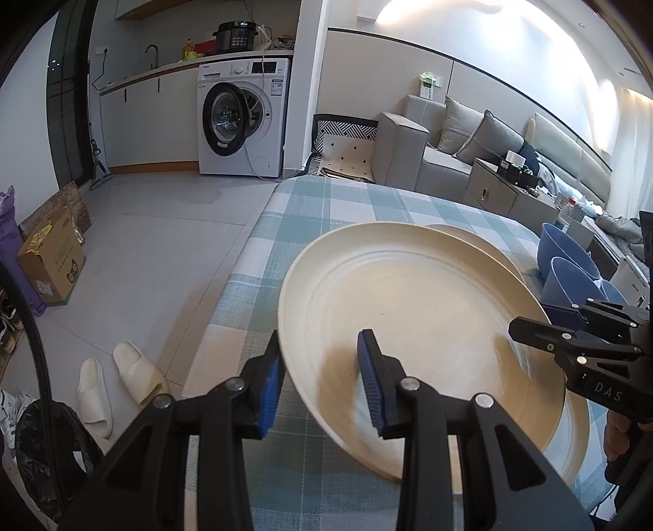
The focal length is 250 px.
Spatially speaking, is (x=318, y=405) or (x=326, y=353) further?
(x=326, y=353)

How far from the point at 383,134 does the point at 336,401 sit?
5.856ft

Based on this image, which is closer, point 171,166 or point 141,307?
point 141,307

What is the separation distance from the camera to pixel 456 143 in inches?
59.17

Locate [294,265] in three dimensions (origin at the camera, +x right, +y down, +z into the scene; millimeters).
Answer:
(-17, -3, 139)

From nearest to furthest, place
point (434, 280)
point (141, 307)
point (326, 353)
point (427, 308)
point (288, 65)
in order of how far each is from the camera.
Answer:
point (326, 353) → point (427, 308) → point (434, 280) → point (141, 307) → point (288, 65)

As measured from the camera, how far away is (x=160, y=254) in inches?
37.32

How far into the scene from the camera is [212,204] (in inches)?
51.55

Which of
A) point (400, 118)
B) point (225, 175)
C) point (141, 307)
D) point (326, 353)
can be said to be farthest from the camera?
point (225, 175)

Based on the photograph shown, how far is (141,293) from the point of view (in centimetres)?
77.3

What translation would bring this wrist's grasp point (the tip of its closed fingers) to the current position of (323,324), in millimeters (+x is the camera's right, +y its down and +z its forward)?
(0, -5, 8)

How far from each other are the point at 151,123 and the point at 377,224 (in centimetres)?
216.5

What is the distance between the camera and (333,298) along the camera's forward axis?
6.06 inches

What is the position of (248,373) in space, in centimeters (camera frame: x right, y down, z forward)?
(-2.9, 3.9, 8.7)

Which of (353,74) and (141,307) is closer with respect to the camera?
(141,307)

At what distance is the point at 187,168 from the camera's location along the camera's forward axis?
1656mm

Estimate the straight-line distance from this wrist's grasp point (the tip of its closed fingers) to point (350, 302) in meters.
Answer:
0.03

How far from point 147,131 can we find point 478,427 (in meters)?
2.33

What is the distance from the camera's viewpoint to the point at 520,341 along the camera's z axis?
5.32 inches

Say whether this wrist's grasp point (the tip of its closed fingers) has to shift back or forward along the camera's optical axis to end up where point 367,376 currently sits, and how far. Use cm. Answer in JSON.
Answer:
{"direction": "back", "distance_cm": 3.4}

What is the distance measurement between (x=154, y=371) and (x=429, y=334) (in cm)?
69.7

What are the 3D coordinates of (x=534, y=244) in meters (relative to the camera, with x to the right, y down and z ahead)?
(0.536, -0.069, 0.467)

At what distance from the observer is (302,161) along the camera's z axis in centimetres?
158.8

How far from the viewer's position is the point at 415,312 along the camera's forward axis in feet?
0.52

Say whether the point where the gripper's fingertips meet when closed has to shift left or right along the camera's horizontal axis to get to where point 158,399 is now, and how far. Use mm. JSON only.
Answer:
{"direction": "left", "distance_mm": 55}

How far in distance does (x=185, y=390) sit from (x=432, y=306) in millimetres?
204

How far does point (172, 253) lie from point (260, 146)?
0.92 meters
